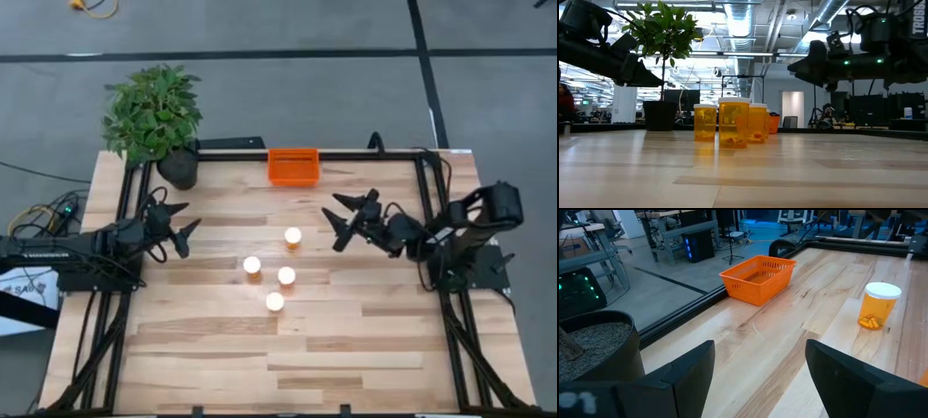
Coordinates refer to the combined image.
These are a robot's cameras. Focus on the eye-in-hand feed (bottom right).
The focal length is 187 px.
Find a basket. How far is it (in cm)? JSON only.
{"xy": [758, 278], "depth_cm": 49.4}
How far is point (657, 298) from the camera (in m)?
2.229
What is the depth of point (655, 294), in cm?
232.5
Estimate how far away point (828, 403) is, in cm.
8.2
